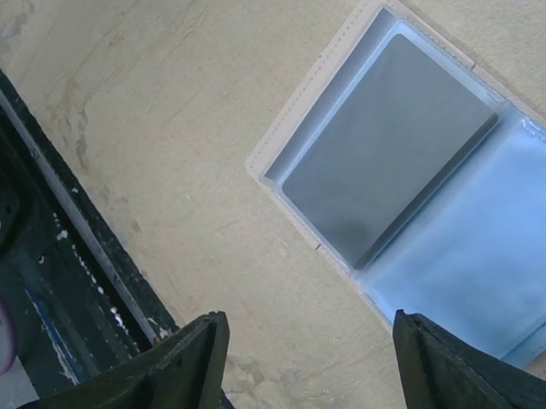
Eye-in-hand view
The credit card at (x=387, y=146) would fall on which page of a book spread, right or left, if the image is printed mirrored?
Left

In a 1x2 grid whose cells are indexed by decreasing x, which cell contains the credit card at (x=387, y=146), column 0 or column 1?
Column 0

